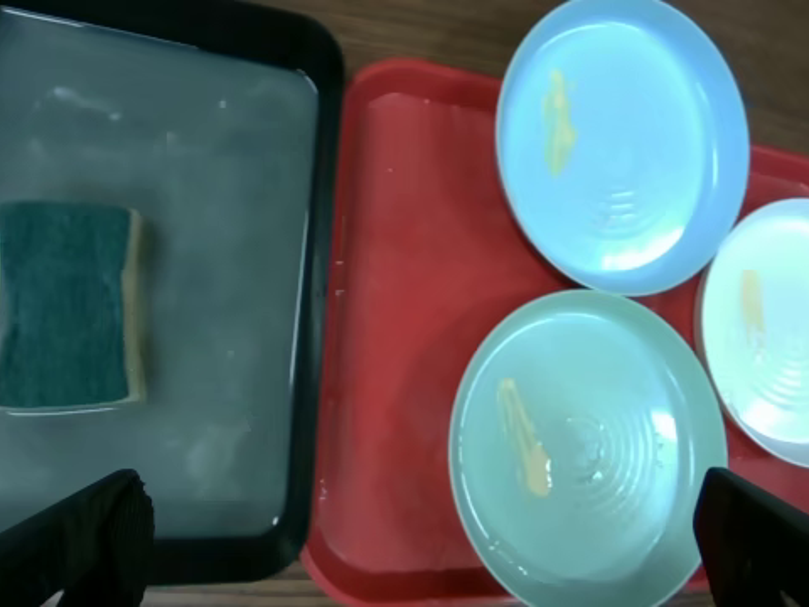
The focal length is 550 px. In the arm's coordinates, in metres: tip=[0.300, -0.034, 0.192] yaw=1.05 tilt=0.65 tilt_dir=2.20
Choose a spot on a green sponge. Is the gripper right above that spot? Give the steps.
Green sponge: at (69, 368)
Where the gripper would land: (308, 416)
Gap right in the image ≈ -0.104 m
Gap up in the image ≈ 0.022 m
Image right, in the arm's axes = (cos(yaw), sin(yaw)) = (cos(1.05), sin(1.05)) = (0.498, 0.867)
Image up, in the arm's axes = (-sin(yaw), cos(yaw)) = (-0.867, 0.498)
Move = gap right × image right + gap up × image up = -0.104 × (0.498, 0.867) + 0.022 × (-0.867, 0.498) = (-0.071, -0.079) m
Target = tip + move = (0.300, -0.034) + (-0.071, -0.079) = (0.229, -0.113) m
Length of the move = √((-0.071)² + (-0.079)²) = 0.106 m
Lined up (within 0.02 m)? 0.106 ≥ 0.02, so no
